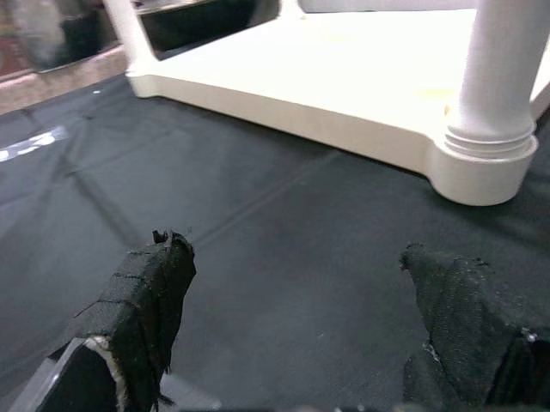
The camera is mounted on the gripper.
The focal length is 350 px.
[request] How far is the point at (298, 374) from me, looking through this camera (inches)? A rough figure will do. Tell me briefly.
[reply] The point at (298, 374) sits 6 inches from the camera.
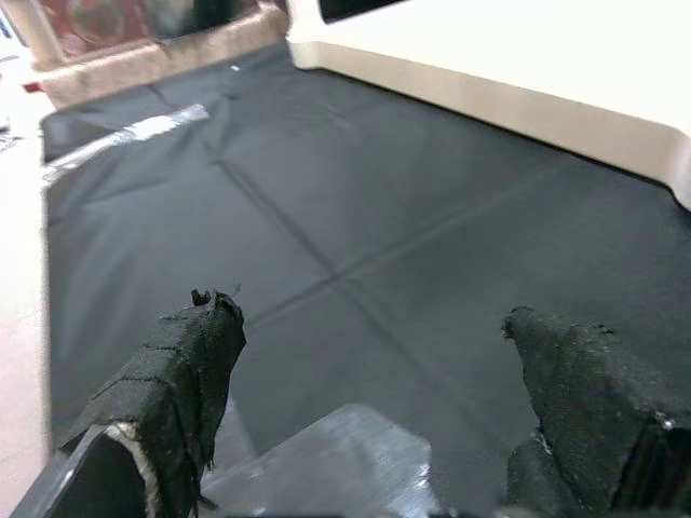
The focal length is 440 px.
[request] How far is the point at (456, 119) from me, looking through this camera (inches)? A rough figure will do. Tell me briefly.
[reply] The point at (456, 119) sits 14 inches from the camera.
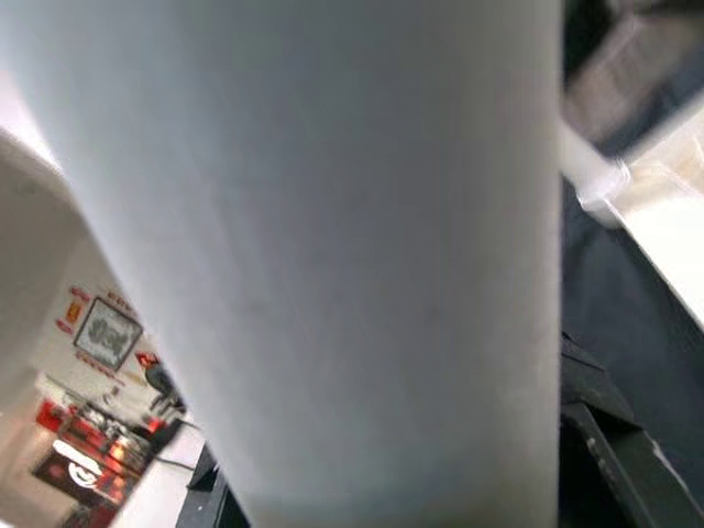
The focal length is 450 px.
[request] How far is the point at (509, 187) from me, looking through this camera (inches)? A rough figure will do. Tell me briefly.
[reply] The point at (509, 187) sits 2 inches from the camera.
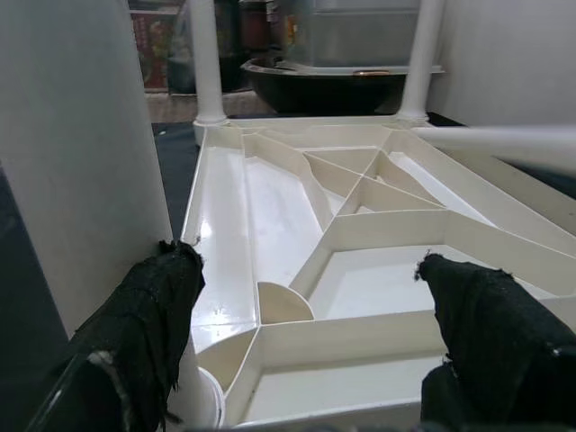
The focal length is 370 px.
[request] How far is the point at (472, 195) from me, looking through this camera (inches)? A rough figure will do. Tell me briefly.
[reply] The point at (472, 195) sits 14 inches from the camera.
